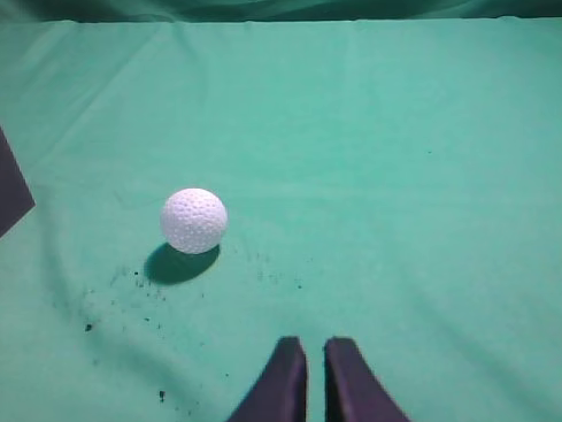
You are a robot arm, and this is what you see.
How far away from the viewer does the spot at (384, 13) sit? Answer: 66.0 centimetres
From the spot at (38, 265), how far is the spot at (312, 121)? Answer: 23.4 centimetres
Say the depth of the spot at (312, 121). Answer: 47.0 centimetres
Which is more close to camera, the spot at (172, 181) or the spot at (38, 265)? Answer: the spot at (38, 265)
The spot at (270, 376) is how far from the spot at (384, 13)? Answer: 63.4 centimetres
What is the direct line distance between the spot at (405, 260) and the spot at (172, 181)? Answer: 18.4 centimetres
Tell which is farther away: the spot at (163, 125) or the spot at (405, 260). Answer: the spot at (163, 125)
